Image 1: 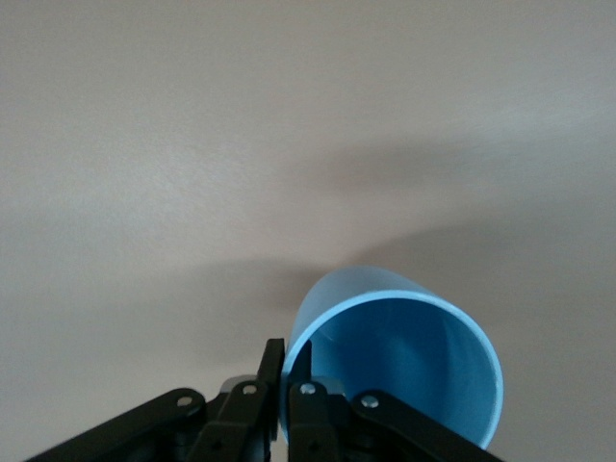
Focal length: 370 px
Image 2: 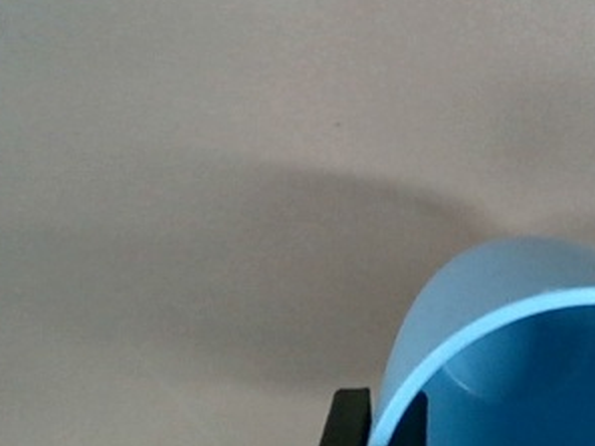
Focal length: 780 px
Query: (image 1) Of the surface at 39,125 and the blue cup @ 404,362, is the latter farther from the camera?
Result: no
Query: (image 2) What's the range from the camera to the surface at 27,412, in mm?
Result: ~274 mm
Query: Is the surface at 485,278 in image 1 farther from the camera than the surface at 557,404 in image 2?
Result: yes
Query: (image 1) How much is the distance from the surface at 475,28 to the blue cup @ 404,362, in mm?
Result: ~214 mm
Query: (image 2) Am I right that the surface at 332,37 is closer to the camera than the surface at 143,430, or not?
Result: yes
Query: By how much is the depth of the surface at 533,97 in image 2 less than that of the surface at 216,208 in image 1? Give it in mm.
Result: 35 mm
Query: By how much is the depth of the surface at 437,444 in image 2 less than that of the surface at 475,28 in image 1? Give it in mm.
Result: 32 mm
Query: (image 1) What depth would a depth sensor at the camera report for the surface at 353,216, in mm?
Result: ~258 mm
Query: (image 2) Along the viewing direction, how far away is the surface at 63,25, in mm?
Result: ~236 mm
